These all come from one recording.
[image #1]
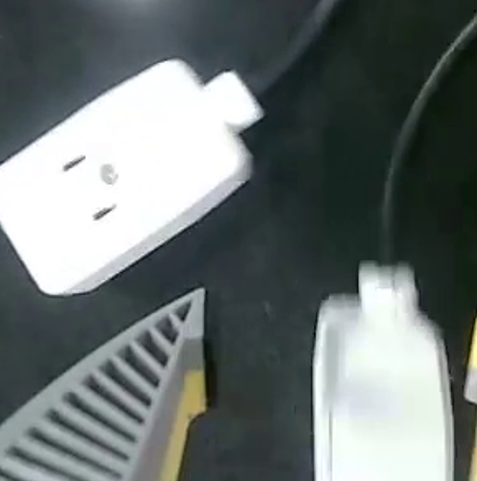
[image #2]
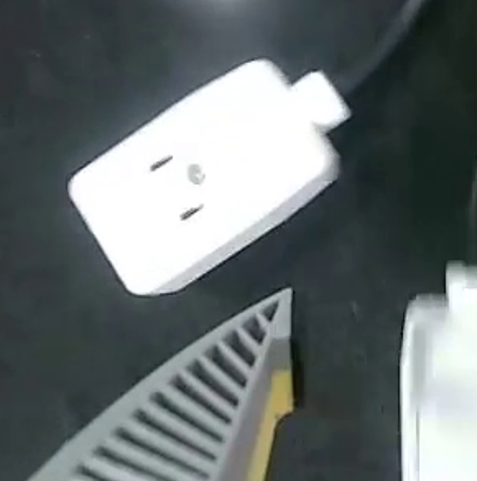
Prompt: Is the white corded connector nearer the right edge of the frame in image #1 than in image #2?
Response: no

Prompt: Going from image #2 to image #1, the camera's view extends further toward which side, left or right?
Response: right

